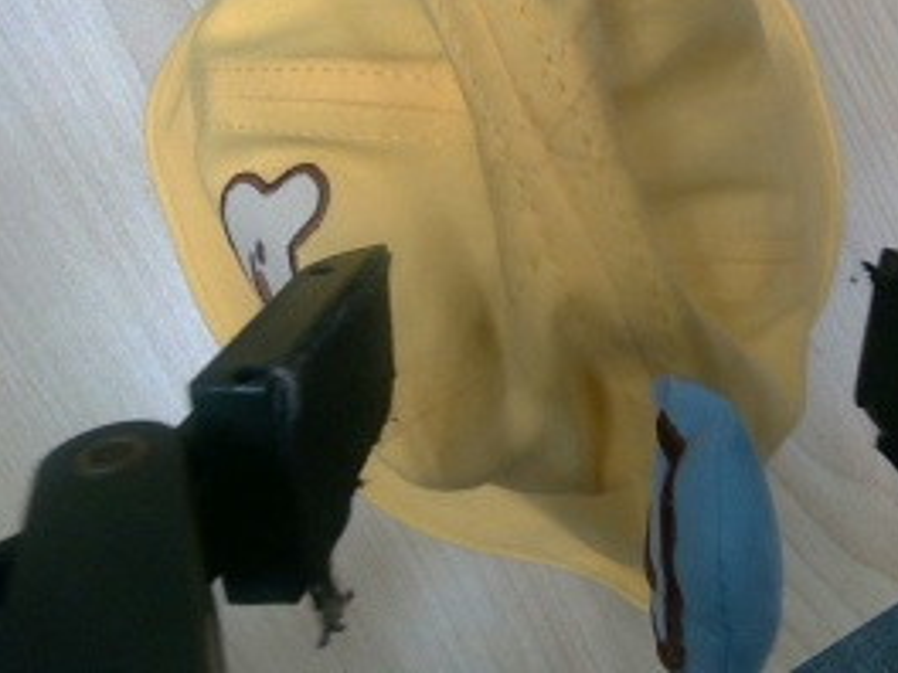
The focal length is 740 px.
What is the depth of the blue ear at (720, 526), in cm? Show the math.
Actual size ≈ 1.5 cm
Edge pixels: (651, 526), (777, 526)
Apparent size = 777 - 651 = 126 px
Distance = focal length * actual size / apparent size = 740 * 1.5 / 126 = 8.8 cm
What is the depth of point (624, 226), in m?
0.102
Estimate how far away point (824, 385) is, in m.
0.241
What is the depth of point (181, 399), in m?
0.213
